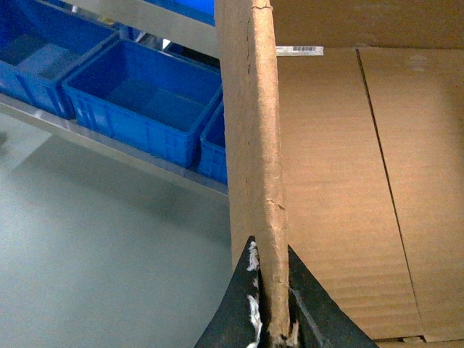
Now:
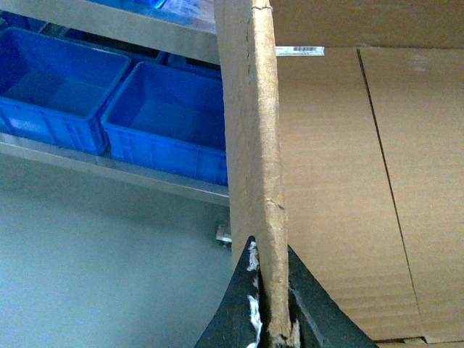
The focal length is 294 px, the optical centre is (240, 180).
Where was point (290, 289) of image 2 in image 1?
on the gripper
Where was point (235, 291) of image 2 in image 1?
on the gripper
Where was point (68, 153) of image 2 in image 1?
[159, 162]
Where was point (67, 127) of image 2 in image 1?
[166, 139]
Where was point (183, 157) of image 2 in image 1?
hidden
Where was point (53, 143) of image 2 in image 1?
[146, 150]
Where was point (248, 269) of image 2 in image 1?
on the gripper
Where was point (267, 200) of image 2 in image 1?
moved
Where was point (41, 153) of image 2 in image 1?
[134, 159]
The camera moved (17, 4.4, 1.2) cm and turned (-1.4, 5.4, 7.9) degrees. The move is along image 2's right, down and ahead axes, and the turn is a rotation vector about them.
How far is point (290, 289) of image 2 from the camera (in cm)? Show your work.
Match in image 1: it moves with the camera, so can't triangulate
Depth by eye: about 7.1 cm
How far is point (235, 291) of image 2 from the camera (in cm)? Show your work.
Match in image 1: it moves with the camera, so can't triangulate
Depth by eye: about 6.9 cm
